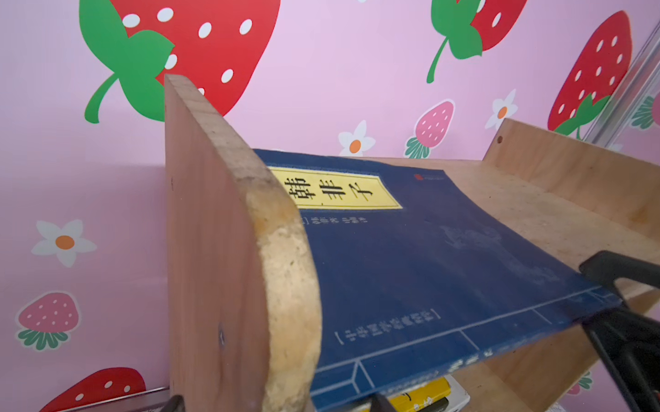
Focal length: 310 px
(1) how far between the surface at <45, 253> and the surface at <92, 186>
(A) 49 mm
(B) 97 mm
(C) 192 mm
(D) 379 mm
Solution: B
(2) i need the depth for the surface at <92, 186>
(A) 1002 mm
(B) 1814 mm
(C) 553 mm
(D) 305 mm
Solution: D
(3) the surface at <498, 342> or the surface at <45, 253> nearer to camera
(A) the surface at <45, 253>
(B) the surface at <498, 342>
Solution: B
